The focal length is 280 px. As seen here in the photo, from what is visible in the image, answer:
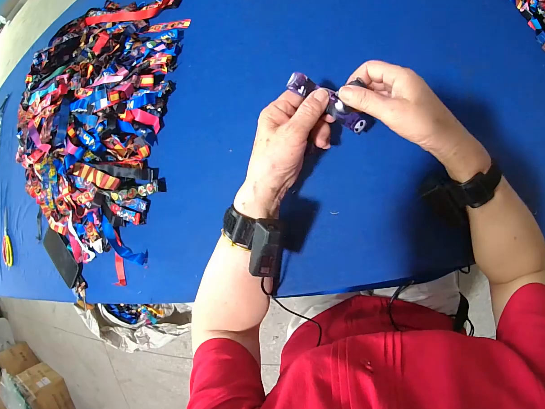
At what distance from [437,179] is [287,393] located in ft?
1.049

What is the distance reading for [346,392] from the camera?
210mm

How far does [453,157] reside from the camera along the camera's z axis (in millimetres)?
232

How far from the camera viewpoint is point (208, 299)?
338 millimetres

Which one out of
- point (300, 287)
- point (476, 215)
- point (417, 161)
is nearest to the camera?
point (476, 215)

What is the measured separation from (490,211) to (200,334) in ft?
1.301

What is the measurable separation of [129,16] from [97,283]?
0.583 metres

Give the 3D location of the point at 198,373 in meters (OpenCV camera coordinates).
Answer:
(-0.092, 0.203, 0.282)

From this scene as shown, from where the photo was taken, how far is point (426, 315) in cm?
37.1

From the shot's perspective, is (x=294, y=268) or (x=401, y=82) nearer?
(x=401, y=82)

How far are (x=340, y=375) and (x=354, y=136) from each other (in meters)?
0.290

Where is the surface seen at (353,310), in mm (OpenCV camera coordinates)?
(138, 180, 433)

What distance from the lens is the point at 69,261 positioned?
1.612 ft

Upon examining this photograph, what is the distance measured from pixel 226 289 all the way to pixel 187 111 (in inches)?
11.38

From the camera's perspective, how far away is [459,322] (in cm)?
34.9

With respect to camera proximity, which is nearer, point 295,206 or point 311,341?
point 295,206

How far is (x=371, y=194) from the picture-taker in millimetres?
348

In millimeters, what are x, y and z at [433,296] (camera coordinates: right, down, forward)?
(266, 149, 383)

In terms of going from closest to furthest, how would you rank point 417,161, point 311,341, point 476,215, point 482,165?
1. point 482,165
2. point 476,215
3. point 417,161
4. point 311,341

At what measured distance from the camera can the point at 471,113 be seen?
29.7 centimetres

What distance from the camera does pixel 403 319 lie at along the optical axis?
0.370 metres

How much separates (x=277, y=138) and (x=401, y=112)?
126mm

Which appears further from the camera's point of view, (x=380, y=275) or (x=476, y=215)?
(x=380, y=275)
